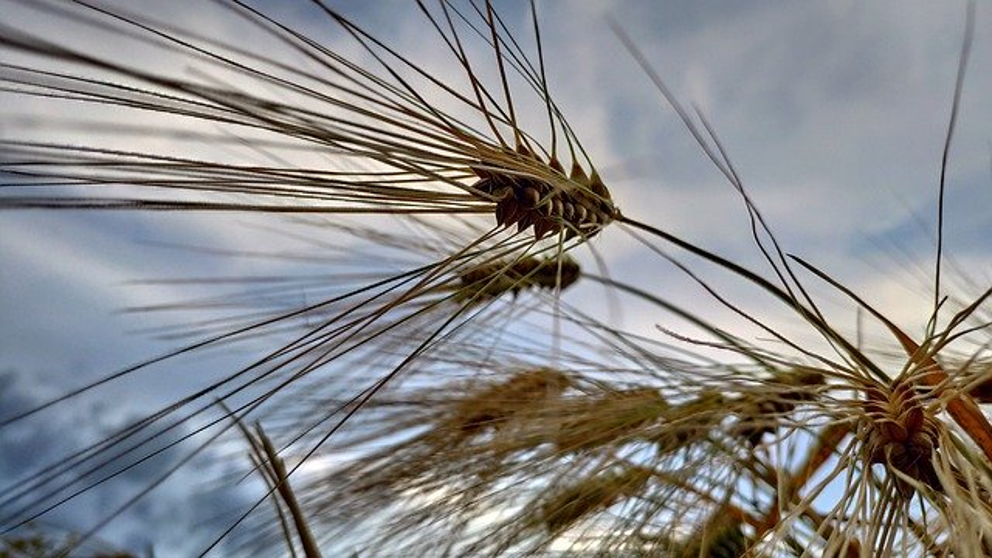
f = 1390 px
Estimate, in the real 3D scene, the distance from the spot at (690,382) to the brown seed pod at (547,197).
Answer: 6.5 cm
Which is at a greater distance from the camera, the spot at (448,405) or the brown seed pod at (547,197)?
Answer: The spot at (448,405)
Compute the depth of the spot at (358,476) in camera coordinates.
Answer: 47.0 cm
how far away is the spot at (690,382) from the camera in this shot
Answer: 38.2 cm
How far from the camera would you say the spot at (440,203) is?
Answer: 35.5 cm
